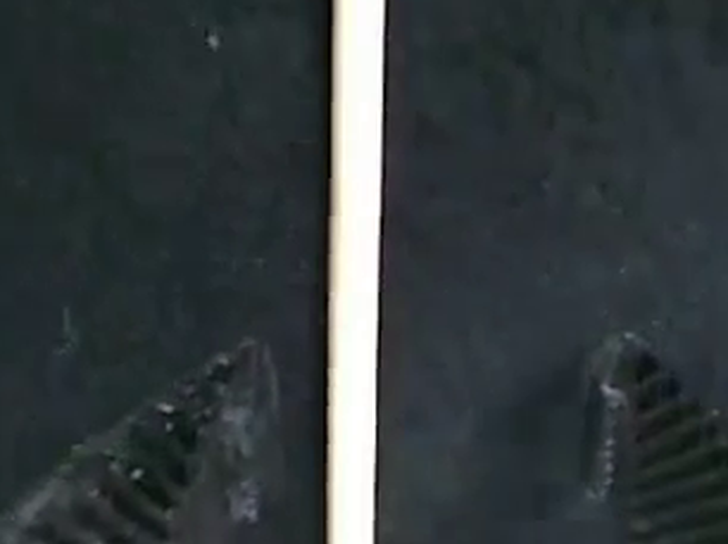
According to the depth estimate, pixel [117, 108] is 5.0 inches from the camera.
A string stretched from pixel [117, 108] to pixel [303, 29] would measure 0.9 inches.
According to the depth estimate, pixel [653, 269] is 5.2 inches from the camera.
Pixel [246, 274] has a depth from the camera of 5.1 inches.
